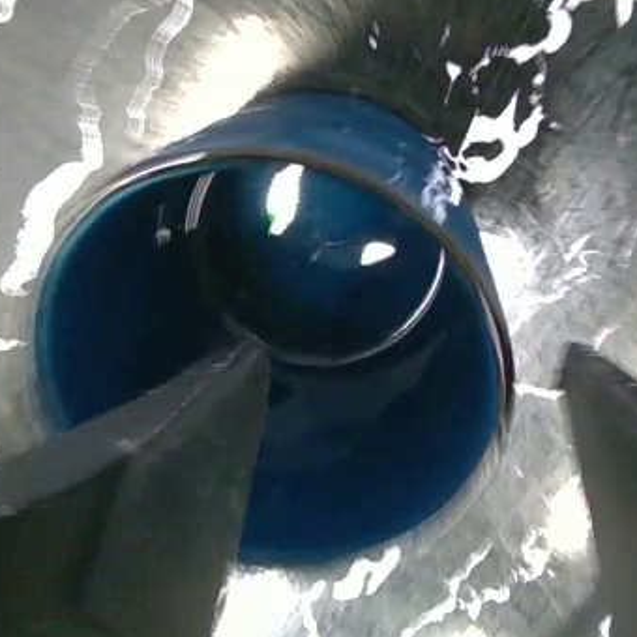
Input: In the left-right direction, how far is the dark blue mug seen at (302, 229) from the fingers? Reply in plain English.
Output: The lateral shift required before the jaws line up with the dark blue mug is 3.2cm to the left.
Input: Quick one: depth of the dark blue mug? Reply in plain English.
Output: From the viewpoint of this photo, the dark blue mug is 20.0cm away.
